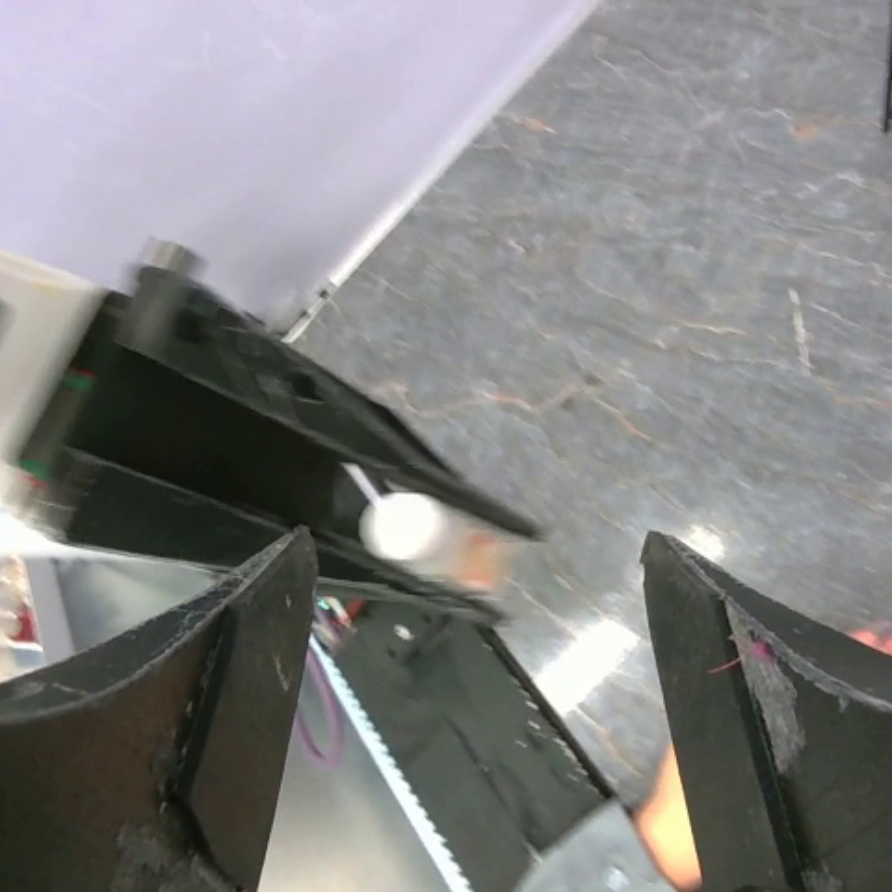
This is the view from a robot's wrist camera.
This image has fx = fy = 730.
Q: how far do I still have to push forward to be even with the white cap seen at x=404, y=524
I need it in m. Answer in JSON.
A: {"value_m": 0.029}
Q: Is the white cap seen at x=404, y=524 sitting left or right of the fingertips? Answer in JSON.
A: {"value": "left"}
